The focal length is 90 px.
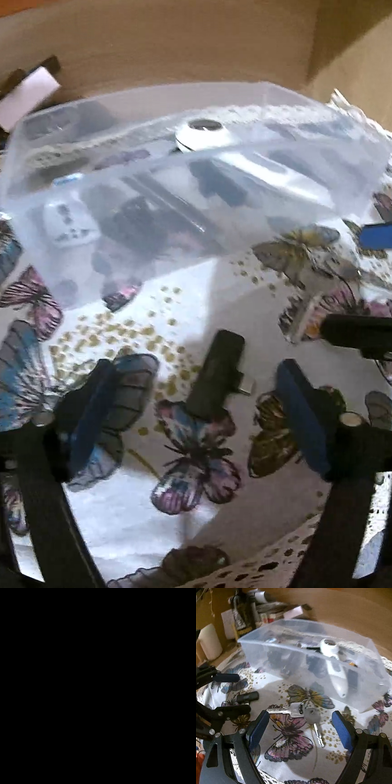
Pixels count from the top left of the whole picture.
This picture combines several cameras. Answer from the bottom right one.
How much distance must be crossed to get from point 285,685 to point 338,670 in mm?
95

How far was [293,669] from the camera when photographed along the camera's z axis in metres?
0.138

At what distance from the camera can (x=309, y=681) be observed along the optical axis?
14.1 centimetres

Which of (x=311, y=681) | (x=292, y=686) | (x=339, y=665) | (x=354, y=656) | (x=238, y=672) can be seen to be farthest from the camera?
(x=354, y=656)

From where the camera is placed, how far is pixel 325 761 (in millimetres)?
87

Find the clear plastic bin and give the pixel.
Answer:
(333,663)

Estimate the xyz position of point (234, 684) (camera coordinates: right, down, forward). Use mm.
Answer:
(-132, -4, 175)

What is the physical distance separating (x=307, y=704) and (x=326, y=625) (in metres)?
0.195

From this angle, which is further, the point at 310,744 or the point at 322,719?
the point at 322,719

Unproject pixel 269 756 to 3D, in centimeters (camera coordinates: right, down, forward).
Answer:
(-3.4, 9.2, 9.5)

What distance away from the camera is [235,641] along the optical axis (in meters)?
0.352

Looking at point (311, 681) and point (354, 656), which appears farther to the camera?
point (354, 656)

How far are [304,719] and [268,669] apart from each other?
4.45 inches

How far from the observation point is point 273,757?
0.310 feet

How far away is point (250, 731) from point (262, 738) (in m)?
0.054

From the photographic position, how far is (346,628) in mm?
263

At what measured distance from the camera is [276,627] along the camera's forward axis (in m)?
0.231

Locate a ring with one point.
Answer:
(306, 700)

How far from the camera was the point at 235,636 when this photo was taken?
0.311 m
